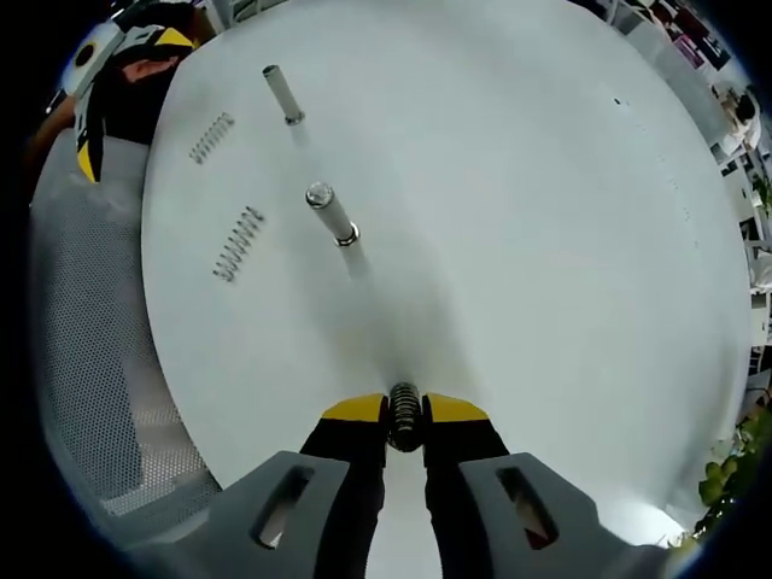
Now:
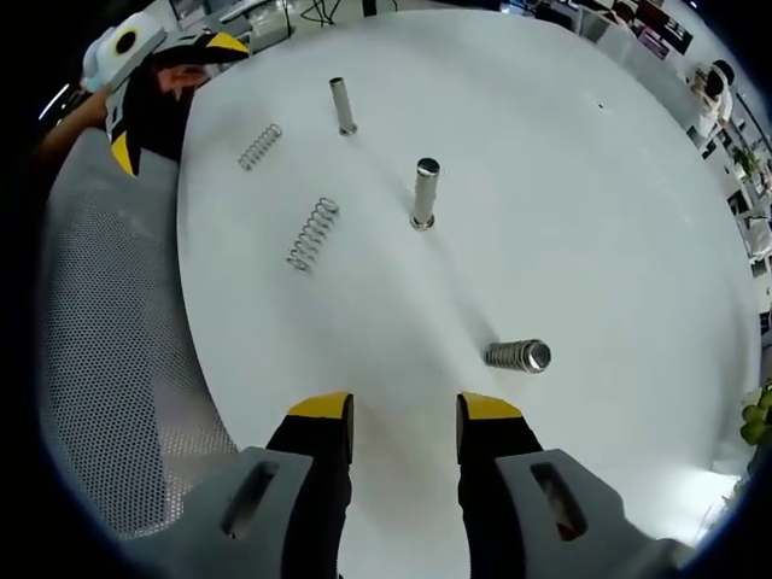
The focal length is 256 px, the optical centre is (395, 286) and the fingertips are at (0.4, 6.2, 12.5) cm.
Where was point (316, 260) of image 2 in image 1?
[239, 270]
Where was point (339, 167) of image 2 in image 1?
[278, 163]
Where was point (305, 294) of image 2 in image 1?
[228, 305]
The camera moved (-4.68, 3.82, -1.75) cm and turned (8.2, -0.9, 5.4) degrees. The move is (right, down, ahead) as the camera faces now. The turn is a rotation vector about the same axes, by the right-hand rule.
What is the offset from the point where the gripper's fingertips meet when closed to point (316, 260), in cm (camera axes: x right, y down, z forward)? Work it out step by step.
Match in image 1: (239, 270)
Lens distortion: too large to triangulate
Depth ≈ 16.7 cm
Right of the camera ≈ -5.4 cm
Down from the camera ≈ -1.8 cm
From the fingertips = (right, down, depth) − fingertips = (-5.4, -1.8, 16.7) − (0.4, 6.2, 12.5) = (-5.8, -8.0, 4.2) cm
Between the fingers? no
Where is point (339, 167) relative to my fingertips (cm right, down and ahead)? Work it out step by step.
Match in image 1: (278, 163)
Lens distortion: too large to triangulate
Depth ≈ 18.8 cm
Right of the camera ≈ -4.6 cm
Down from the camera ≈ -9.7 cm
From the fingertips = (right, down, depth) − fingertips = (-4.6, -9.7, 18.8) − (0.4, 6.2, 12.5) = (-5.0, -15.9, 6.3) cm
Between the fingers? no
